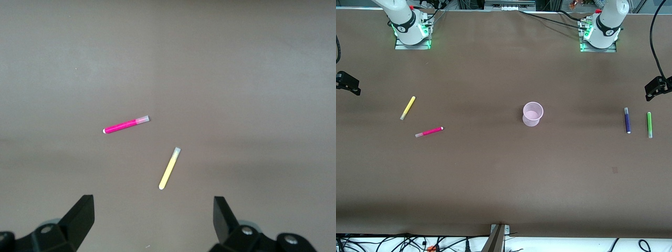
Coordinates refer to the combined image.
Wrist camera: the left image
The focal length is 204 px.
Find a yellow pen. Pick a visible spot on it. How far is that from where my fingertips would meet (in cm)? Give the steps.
Where the fingertips would meet: at (156, 200), depth: about 16.4 cm
Yellow pen: at (169, 168), depth: about 58.3 cm
Ahead = object depth - fingertip depth = 58.3 - 16.4 = 41.9 cm
Right of the fingertips: about 1.1 cm
Down from the fingertips: about 5.9 cm
Straight-line distance = sqrt(ahead^2 + right^2 + down^2) = sqrt(41.9^2 + 1.1^2 + 5.9^2) = 42.3 cm
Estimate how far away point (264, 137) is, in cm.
56.7
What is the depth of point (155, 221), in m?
0.617
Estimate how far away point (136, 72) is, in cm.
54.8
